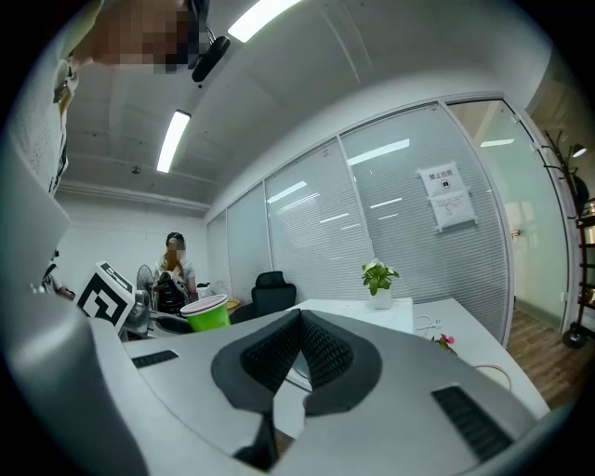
**Question:** Depth-wise, which is further back, point column 206, row 271 or point column 383, row 218?
**Answer:** point column 206, row 271

**Question:** Depth-wise, which is further back, point column 311, row 345 or point column 228, row 268?
**Answer:** point column 228, row 268

**Question:** Depth-wise, which is further back, point column 298, row 159 or point column 322, row 286?
**Answer:** point column 298, row 159

**Question:** Estimate depth: point column 335, row 111. A rough figure will do. Write numbers in words.
**Answer:** one hundred thirty-one centimetres

